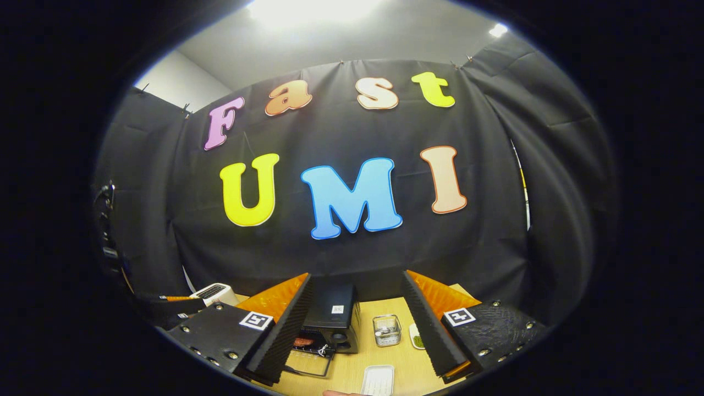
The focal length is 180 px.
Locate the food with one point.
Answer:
[304, 341]

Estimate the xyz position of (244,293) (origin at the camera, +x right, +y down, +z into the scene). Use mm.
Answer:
(-532, 510, 630)

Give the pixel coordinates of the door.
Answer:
(308, 363)

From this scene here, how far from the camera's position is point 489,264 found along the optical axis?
1.948 feet

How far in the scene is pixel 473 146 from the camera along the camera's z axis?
0.65m

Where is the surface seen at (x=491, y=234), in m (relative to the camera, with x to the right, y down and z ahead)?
(0.635, 0.167, 0.609)

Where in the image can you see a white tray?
[379, 380]

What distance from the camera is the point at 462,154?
0.65 meters

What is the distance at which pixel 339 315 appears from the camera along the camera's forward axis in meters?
0.35

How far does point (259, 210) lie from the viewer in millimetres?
630

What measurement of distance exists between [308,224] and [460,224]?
62.4 cm

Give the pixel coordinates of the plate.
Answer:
(416, 337)

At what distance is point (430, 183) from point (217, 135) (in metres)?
1.07

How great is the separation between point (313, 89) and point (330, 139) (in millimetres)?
329

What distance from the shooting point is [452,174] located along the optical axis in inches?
25.58

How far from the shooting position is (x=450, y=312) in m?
0.07

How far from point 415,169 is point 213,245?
100.8 centimetres

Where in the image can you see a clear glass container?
(387,330)

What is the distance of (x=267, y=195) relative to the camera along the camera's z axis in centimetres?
63.1
